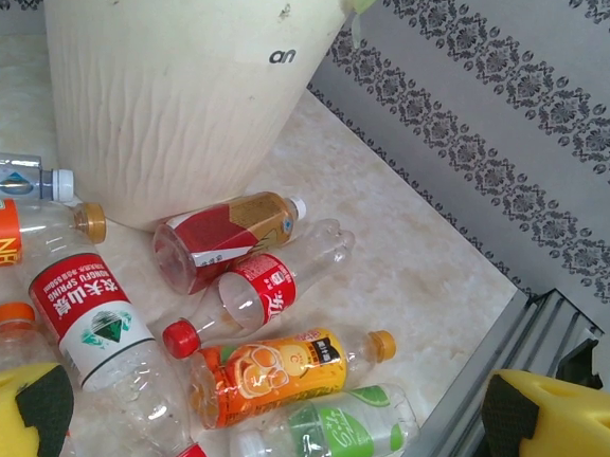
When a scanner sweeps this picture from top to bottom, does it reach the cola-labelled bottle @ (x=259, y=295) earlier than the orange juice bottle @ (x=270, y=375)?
yes
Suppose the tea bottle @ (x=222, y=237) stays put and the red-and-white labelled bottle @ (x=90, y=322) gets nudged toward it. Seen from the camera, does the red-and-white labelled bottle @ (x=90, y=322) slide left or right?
right
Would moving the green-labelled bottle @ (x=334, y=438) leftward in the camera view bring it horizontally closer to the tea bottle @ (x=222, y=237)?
yes
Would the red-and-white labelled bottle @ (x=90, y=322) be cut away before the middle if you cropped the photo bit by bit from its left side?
yes
